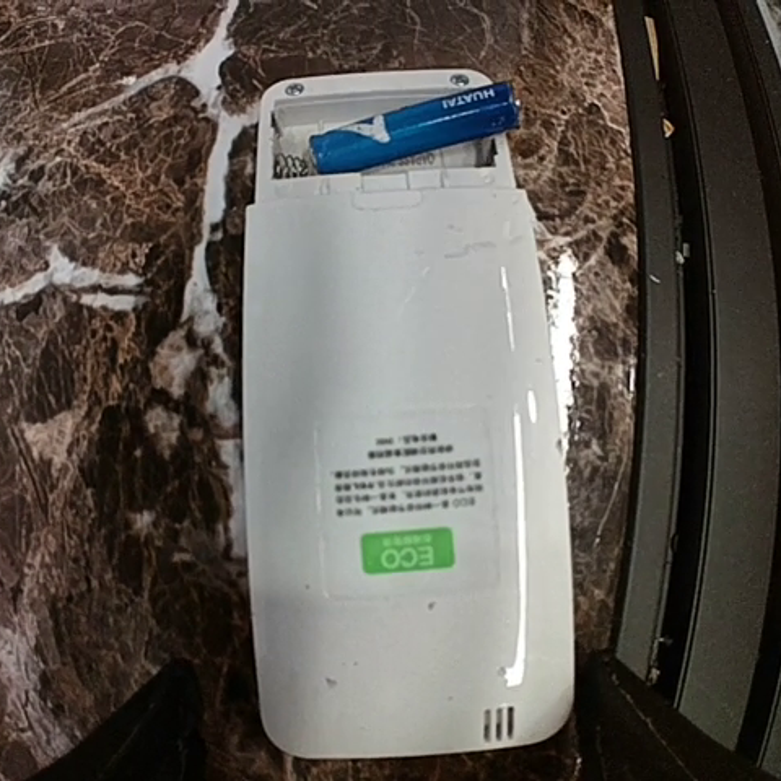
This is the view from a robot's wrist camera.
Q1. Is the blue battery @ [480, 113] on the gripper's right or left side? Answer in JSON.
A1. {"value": "right"}

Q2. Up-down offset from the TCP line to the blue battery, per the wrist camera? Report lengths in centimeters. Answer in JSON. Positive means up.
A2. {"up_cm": 9.7}

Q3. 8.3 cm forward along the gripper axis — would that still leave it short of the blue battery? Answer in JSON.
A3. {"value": false}

